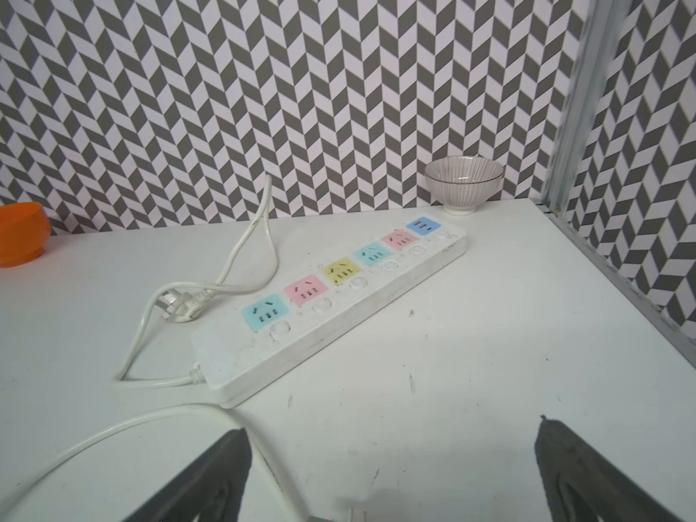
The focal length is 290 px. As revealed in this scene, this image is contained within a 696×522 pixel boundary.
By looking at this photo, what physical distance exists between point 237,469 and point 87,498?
18.7cm

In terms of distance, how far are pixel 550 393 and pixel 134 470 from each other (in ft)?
1.017

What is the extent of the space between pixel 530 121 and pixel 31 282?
2.418ft

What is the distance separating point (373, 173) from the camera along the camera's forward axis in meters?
0.478

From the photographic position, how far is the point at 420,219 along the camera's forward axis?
0.403 meters

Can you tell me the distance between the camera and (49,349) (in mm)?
313

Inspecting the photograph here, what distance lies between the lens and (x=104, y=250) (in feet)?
1.569

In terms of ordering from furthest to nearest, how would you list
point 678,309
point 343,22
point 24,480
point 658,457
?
point 343,22
point 678,309
point 24,480
point 658,457

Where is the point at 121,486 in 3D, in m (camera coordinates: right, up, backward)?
(-0.149, -0.140, -0.198)

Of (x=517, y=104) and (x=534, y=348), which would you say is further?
(x=517, y=104)

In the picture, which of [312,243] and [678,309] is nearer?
[678,309]

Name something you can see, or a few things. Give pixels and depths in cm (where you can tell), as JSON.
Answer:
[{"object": "cream cord", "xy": [114, 429]}, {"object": "wide white strip", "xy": [332, 308], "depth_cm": 27.8}]

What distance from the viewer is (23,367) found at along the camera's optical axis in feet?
0.971

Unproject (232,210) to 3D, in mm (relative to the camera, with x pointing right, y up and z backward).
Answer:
(-198, 80, -521)

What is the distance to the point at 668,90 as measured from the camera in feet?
0.934

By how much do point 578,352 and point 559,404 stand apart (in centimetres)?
6.3

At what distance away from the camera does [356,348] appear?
27.5 cm

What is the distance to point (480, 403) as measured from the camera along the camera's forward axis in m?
0.219
